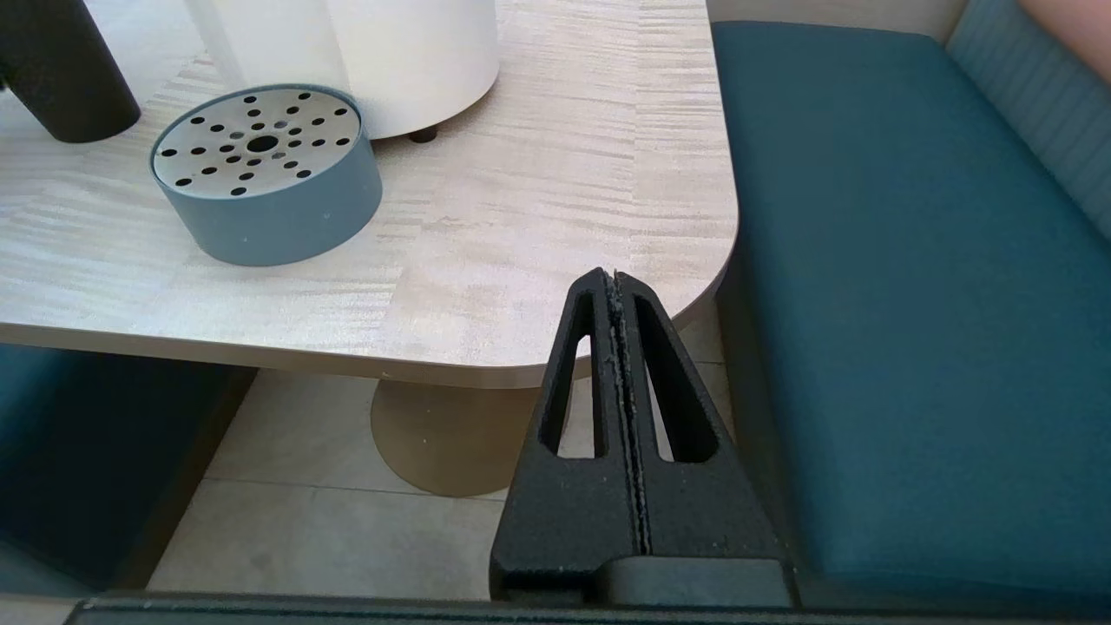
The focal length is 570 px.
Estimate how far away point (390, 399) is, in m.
1.080
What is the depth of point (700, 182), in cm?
38.7
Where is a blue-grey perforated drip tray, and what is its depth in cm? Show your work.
Location: (264, 167)
Opposite edges: (174, 206), (368, 143)
Apparent size = sqrt((368 - 174)^2 + (206 - 143)^2) = 204 px
True size: about 11.1 cm
Distance from the camera = focal length * true size / apparent size = 570 * 11.1 / 204 = 31.0 cm
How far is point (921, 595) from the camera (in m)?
0.532
